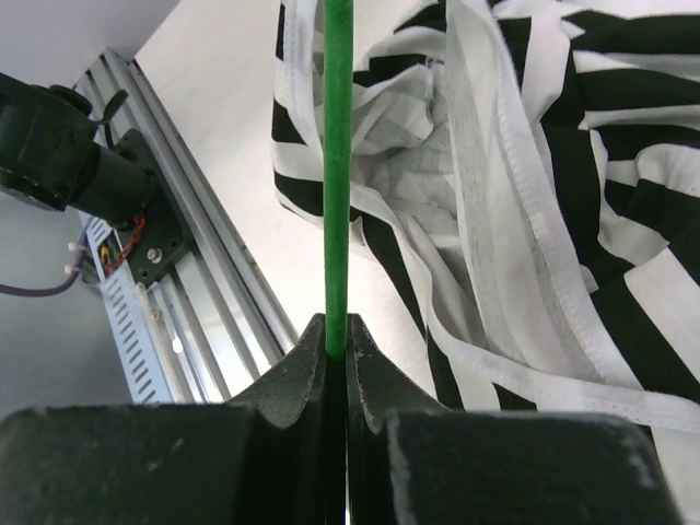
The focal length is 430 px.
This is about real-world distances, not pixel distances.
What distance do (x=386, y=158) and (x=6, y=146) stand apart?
0.883 ft

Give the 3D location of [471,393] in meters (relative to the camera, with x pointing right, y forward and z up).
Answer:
(0.056, 0.197, -0.058)

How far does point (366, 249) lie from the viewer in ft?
0.913

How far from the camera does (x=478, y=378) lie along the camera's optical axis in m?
0.193

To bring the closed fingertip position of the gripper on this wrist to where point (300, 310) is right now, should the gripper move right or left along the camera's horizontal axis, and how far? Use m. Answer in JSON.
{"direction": "left", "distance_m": 0.031}

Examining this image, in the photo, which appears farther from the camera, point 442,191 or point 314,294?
point 314,294

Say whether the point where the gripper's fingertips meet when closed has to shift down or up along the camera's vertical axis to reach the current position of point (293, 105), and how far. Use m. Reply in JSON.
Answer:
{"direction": "up", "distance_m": 0.094}

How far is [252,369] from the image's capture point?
30.9cm

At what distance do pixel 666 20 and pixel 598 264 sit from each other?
11.8 cm

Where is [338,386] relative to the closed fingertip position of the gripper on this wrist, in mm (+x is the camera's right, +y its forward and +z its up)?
(1, -47, -9)

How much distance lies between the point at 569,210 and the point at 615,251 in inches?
1.12

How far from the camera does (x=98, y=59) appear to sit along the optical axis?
23.23 inches

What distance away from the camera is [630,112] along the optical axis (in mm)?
200

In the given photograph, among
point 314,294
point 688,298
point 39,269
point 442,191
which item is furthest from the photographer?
point 39,269

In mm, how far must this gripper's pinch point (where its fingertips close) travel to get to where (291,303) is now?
165

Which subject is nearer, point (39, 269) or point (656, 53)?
point (656, 53)

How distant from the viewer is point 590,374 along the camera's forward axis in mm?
171

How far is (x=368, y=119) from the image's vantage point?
0.233m

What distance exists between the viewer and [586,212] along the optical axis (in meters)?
0.204

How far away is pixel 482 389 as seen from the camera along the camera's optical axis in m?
0.193

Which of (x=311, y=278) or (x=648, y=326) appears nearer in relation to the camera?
(x=648, y=326)

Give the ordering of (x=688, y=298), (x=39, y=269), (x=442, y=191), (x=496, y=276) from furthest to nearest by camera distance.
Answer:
(x=39, y=269), (x=442, y=191), (x=496, y=276), (x=688, y=298)

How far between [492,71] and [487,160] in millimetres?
39

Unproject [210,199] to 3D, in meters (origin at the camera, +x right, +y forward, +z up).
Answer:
(-0.127, 0.389, 0.060)

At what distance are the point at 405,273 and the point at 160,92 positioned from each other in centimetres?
40.4

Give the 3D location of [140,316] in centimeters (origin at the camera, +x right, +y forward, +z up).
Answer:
(-18.8, 38.2, -4.5)

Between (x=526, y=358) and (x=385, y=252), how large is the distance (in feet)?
0.319
